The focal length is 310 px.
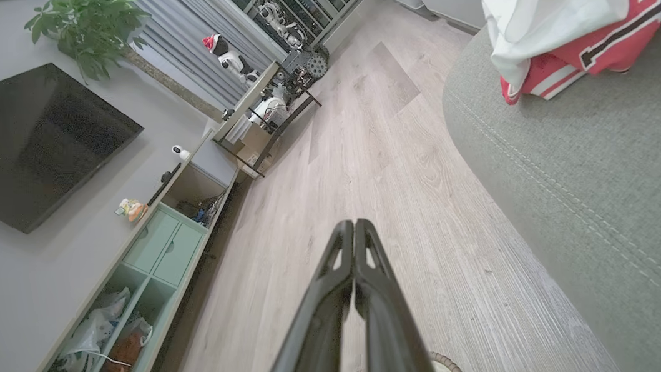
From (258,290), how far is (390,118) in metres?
0.93

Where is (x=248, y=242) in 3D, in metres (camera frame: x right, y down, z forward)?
(-0.461, 0.325, 1.819)

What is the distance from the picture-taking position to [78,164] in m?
1.97

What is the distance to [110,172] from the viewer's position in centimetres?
217.7

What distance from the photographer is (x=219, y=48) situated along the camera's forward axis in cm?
332.4

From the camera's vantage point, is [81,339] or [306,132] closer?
[81,339]

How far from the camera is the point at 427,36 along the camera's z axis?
1607 mm

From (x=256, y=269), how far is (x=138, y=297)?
1.896ft

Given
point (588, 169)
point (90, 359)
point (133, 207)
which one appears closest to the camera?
point (588, 169)

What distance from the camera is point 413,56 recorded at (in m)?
1.59

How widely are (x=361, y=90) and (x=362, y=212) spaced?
1.09 metres

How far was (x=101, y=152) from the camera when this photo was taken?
6.988ft

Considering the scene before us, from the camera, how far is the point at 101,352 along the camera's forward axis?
141.8 centimetres

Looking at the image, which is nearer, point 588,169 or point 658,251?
point 658,251

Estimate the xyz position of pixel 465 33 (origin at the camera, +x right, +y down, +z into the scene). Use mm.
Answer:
(580, -654, 1284)

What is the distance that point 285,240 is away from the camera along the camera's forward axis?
1439 millimetres

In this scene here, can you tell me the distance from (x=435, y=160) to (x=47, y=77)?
267.0cm

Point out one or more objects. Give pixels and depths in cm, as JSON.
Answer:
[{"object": "low cabinet", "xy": [140, 279], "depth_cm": 160.3}, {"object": "potted plant", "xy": [88, 24], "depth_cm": 254.4}, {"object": "dark screen", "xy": [29, 141], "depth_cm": 184.3}]
